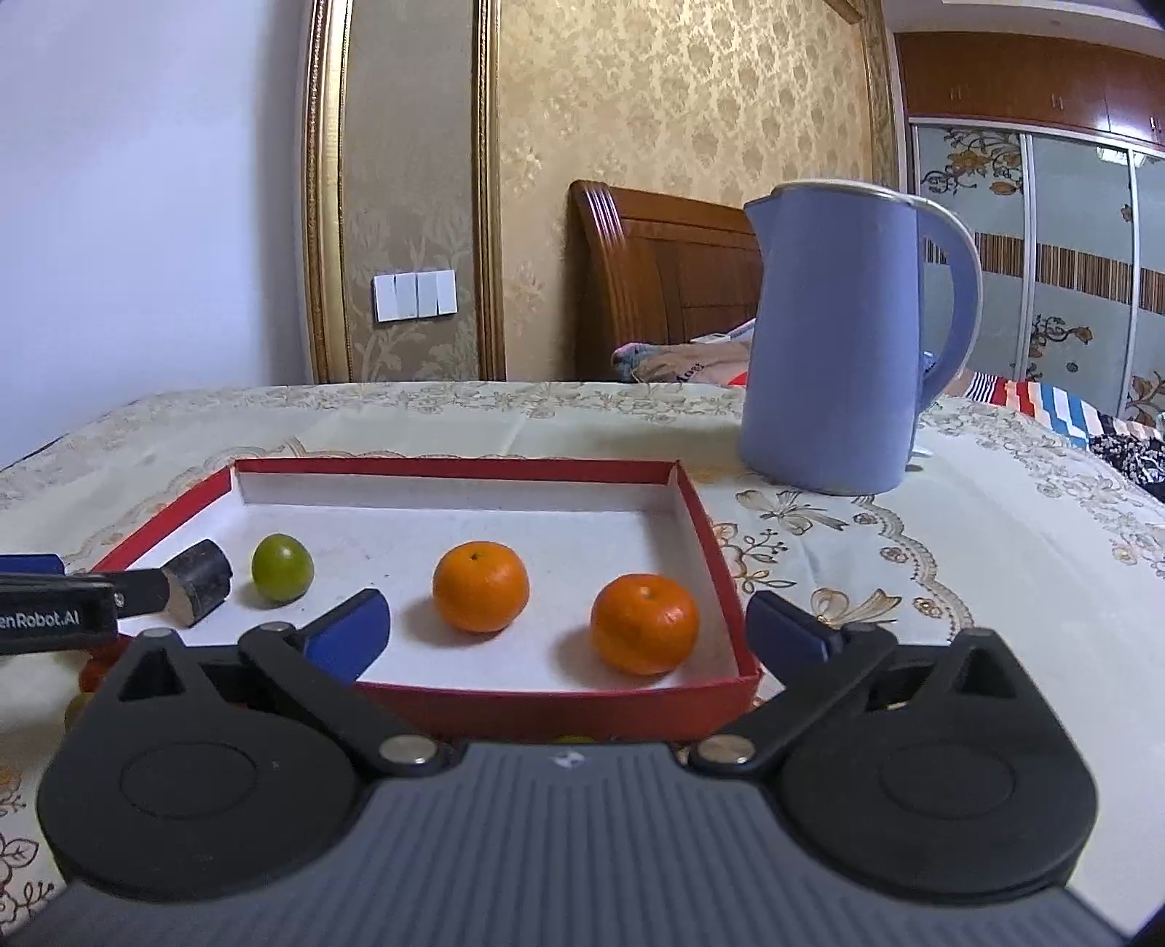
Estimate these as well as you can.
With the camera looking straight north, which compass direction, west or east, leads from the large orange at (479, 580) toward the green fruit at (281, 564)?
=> West
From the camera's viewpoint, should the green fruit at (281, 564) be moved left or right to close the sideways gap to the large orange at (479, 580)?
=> Right
